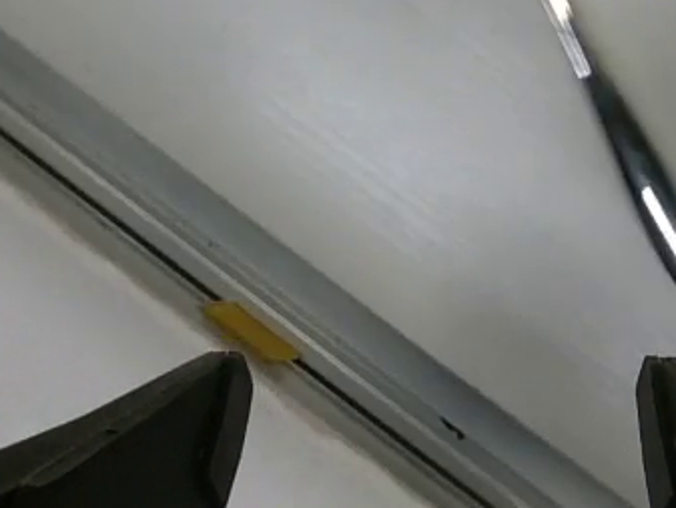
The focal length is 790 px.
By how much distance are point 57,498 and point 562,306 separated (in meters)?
0.19

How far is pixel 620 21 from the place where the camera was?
0.22 meters

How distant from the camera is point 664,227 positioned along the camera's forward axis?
22.9 centimetres

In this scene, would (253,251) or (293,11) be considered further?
(253,251)

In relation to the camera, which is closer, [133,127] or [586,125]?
[586,125]

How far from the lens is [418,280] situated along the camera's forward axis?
0.891 ft

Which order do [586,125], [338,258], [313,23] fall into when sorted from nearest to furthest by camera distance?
1. [586,125]
2. [313,23]
3. [338,258]

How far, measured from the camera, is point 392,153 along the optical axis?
0.860ft

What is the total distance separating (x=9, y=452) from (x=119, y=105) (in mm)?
214

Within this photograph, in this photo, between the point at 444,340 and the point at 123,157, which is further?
the point at 123,157

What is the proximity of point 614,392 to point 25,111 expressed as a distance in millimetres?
239

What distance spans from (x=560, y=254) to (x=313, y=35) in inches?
4.21

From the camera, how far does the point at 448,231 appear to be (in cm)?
26.2

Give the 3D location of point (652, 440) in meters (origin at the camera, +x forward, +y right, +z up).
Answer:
(0.141, 0.059, -0.035)

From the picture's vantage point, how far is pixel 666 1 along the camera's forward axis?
214 mm

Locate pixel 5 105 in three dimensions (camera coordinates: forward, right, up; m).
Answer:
(0.319, -0.122, 0.055)

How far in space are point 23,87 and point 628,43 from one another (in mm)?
220

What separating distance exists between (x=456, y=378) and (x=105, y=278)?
0.14 m

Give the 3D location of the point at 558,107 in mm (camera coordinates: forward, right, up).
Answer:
(235, 67, 45)

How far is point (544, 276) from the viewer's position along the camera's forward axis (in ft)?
0.83

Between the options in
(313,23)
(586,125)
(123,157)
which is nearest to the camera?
(586,125)

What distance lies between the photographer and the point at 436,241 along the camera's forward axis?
265mm

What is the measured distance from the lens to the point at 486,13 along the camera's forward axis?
23.6cm
